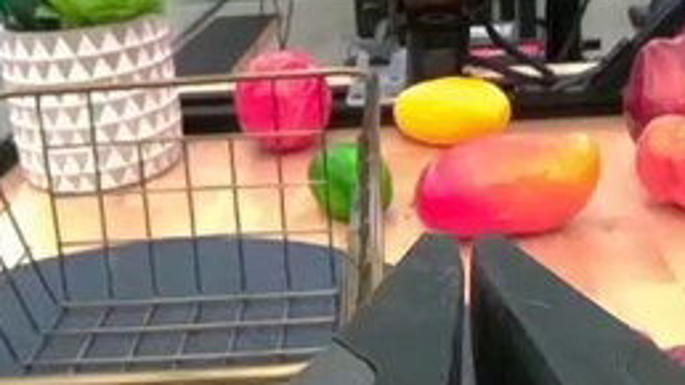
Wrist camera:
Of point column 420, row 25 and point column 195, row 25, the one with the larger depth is point column 195, row 25.
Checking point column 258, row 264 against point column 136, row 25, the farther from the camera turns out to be point column 136, row 25.
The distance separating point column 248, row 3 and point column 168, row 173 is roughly 4796 millimeters.
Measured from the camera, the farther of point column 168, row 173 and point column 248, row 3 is point column 248, row 3.
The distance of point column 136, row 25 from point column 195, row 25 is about 4224 millimeters.
